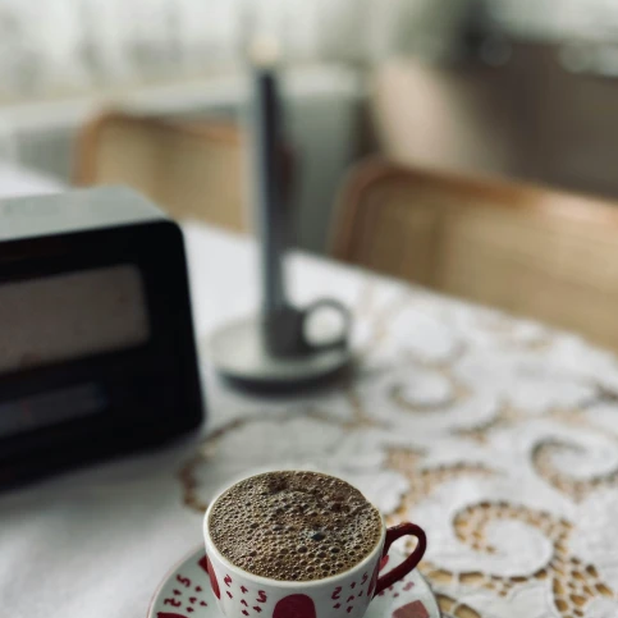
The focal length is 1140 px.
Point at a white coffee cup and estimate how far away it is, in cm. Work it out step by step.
Pixel: (303, 603)
Edge pixels: (224, 613), (416, 564)
Apparent size = √((416 − 224)² + (613 − 564)²) = 198 px
Real size ≈ 7.3 cm
Depth = focal length × real size ÷ apparent size = 1140 × 7.3 ÷ 198 = 42.0 cm
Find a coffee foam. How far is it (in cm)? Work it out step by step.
Pixel: (294, 525)
Edge pixels: (209, 523), (380, 527)
Apparent size = √((380 − 209)² + (527 − 523)²) = 171 px
Real size ≈ 6.6 cm
Depth = focal length × real size ÷ apparent size = 1140 × 6.6 ÷ 171 = 44.0 cm
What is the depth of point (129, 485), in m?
0.551
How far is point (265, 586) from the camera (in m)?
0.413
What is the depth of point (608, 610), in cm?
47.8
